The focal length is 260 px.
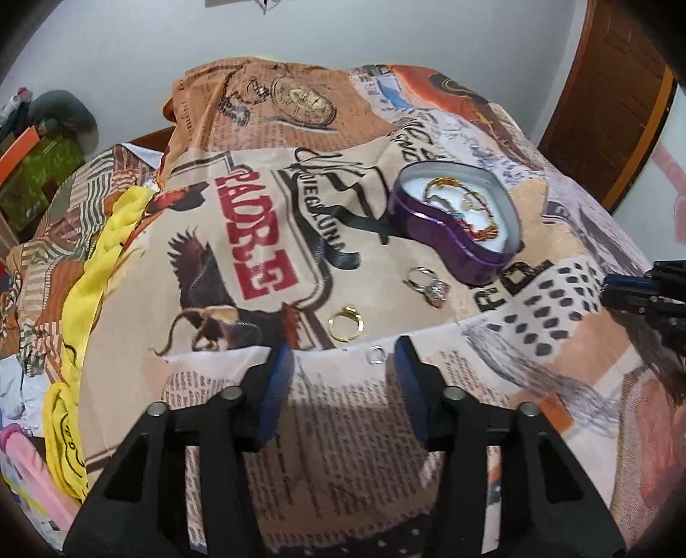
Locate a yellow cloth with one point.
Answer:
[98, 266]

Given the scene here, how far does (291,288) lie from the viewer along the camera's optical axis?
6.30 inches

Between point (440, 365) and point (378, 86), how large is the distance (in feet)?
2.153

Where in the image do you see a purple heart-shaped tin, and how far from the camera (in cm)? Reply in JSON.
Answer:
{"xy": [440, 240], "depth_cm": 17.1}

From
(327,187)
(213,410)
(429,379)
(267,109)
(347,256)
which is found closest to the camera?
(213,410)

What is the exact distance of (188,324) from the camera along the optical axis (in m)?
0.125

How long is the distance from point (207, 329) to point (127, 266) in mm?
89

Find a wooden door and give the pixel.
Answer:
(609, 86)

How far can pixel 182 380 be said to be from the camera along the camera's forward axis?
11.4cm

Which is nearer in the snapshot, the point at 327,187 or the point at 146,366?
the point at 146,366

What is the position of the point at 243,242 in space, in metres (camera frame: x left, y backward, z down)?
(0.064, -0.158, -0.022)

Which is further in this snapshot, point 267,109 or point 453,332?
point 267,109

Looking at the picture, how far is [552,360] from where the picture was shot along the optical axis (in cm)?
10.7

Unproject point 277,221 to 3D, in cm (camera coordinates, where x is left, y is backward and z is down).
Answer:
(4.5, -17.4, -3.8)

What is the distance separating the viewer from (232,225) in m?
0.160

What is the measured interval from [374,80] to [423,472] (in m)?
0.743

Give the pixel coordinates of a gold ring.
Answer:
(346,329)

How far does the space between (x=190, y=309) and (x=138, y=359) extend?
0.053 meters

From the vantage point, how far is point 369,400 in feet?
0.400

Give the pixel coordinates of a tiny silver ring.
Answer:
(376,355)

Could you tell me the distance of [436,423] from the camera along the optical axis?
0.220ft

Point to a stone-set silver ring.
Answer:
(429,288)

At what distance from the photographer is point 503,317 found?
15.3 centimetres
